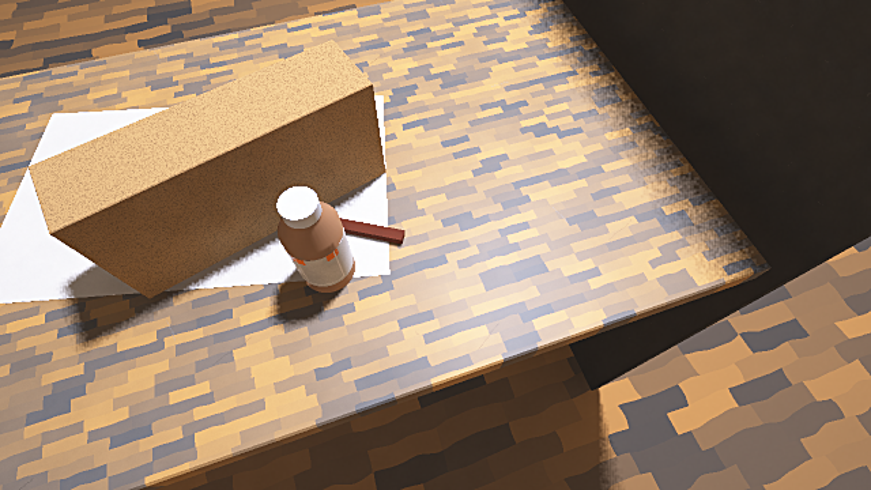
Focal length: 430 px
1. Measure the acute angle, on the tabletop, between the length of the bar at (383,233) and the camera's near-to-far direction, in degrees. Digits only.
78
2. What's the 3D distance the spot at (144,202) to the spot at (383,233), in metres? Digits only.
0.20
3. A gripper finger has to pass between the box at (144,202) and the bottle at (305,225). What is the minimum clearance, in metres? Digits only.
0.04
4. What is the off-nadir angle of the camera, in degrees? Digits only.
29
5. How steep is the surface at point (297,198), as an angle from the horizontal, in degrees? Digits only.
0
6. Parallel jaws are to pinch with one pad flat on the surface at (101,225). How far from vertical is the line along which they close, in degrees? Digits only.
90
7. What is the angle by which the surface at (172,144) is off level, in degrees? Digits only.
0
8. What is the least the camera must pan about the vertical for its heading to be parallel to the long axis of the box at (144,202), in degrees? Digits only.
54
